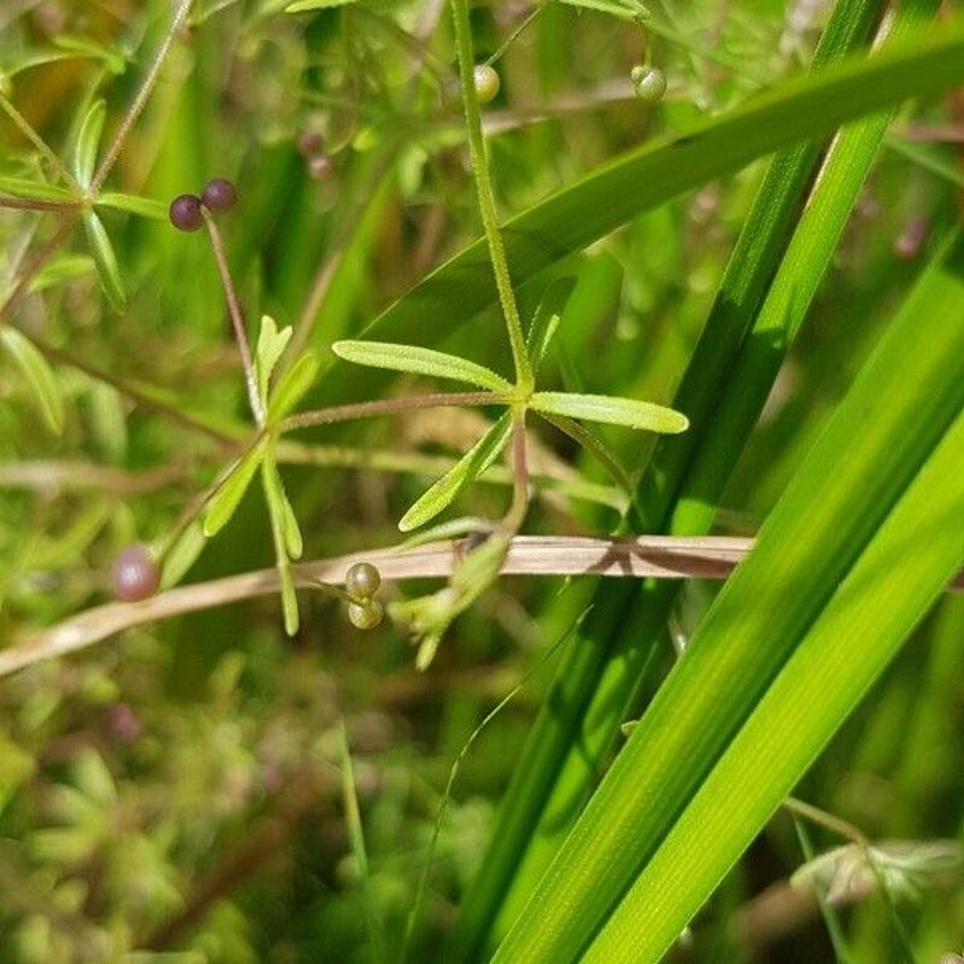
The photo places the green grass blade @ column 763, row 609 at a depth of 79 mm.
The small round fruit @ column 135, row 574 has a depth from the camera of 85 mm.
The camera depth at the small green leaflet @ column 420, row 362 is 79 mm.
Along the camera's viewing axis, the slender branching stem @ column 389, row 408 is 79 mm out.
The green grass blade @ column 763, row 609 lies at a distance from the slender branching stem @ column 389, row 408 of about 18 mm.
From the viewpoint of this photo, the point at column 784, row 751 is 80 mm away.
